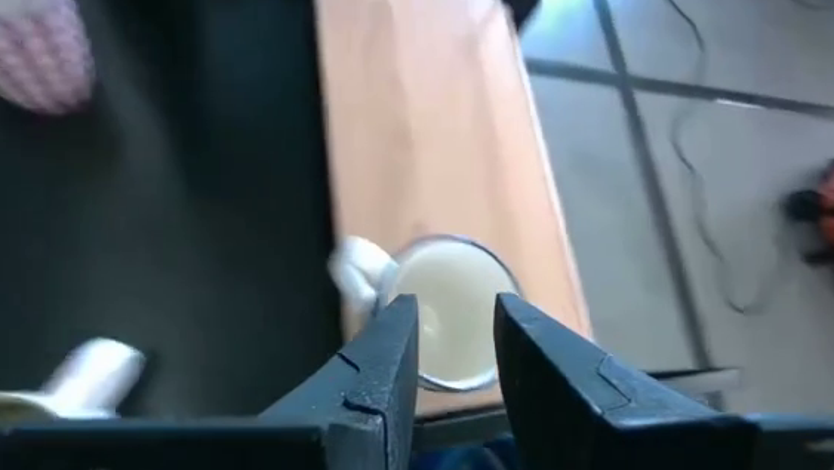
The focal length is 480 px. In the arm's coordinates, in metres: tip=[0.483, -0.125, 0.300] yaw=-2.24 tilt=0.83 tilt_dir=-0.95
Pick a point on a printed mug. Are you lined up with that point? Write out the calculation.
Printed mug: at (446, 313)
Spot straight below the gripper: (327, 420)
Offset right in the picture ≈ 0.043 m
Offset up in the picture ≈ 0.044 m
Picture right, in the arm's axes = (cos(yaw), sin(yaw)) = (cos(-2.24), sin(-2.24)) = (-0.620, -0.784)
Picture up, in the arm's axes = (-sin(yaw), cos(yaw)) = (0.784, -0.620)
Move = offset right × picture right + offset up × picture up = 0.043 × (-0.620, -0.784) + 0.044 × (0.784, -0.620) = (0.008, -0.061) m
New position = tip + move = (0.483, -0.125) + (0.008, -0.061) = (0.491, -0.186) m
Distance to move = √(0.008² + (-0.061)²) = 0.062 m
Lined up (within 0.02 m)? 0.062 ≥ 0.02, so no
